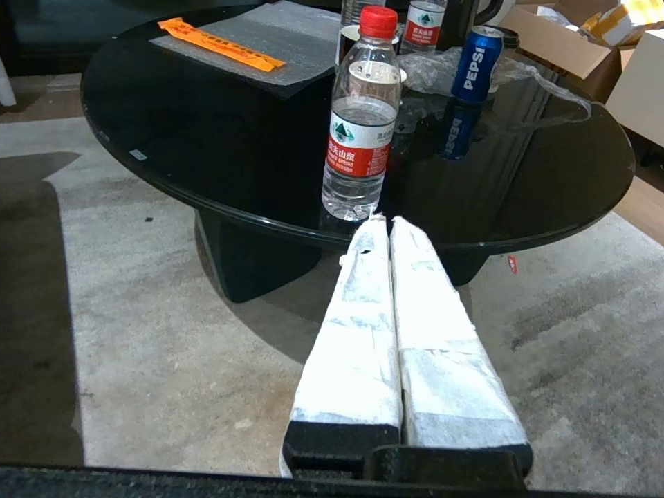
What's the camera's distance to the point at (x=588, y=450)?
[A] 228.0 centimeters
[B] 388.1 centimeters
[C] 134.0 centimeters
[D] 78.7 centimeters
[D]
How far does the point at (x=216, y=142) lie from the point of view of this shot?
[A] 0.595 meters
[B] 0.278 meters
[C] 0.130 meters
[A]
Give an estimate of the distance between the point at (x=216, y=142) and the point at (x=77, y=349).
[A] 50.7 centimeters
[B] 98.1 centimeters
[A]
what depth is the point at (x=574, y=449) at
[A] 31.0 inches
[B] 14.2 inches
[A]
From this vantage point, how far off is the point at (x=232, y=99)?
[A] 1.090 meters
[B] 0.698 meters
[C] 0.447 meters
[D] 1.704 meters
[B]
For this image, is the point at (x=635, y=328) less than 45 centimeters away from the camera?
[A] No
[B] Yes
[A]
